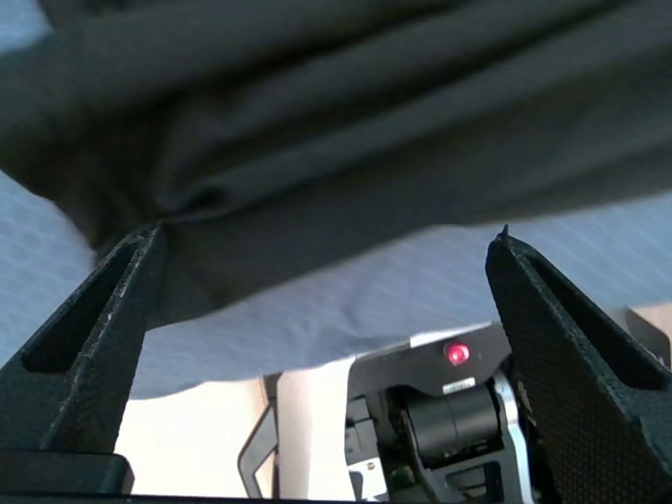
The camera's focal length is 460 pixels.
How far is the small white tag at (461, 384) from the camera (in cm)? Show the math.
Real size ≈ 4.1 cm
Endpoints: (442, 390), (474, 381)
Apparent size = √((474 − 442)² + (390 − 381)²) = 33 px
Distance = focal length × real size / apparent size = 460 × 4.1 / 33 = 57.2 cm
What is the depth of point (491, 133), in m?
0.128
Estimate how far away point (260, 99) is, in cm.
11.8
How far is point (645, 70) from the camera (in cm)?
12.4
